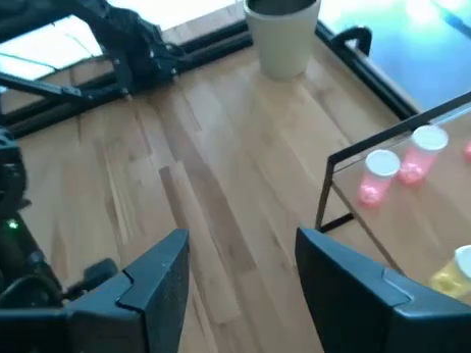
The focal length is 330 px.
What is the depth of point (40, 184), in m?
0.611
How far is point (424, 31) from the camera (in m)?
1.845
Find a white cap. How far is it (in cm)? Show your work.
Location: (383, 161)
Opposite edges: (367, 155), (397, 170)
Apparent size = √((397 − 367)² + (170 − 155)²) = 34 px
True size ≈ 2.6 cm
Depth = focal length × true size ÷ apparent size = 330 × 2.6 ÷ 34 = 25.2 cm
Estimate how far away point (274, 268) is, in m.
0.456
